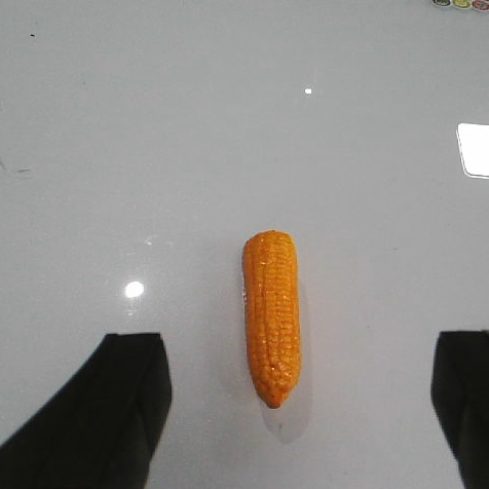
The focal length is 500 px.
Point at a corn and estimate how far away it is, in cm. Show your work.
Pixel: (269, 256)
Opposite edges: (268, 231), (276, 407)
Apparent size = sqrt((276 - 268)^2 + (407 - 231)^2) = 176 px
Real size ≈ 13.2 cm
Depth = focal length * real size / apparent size = 500 * 13.2 / 176 = 37.5 cm
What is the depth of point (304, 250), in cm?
44.6
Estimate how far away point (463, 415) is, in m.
0.092
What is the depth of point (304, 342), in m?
0.393
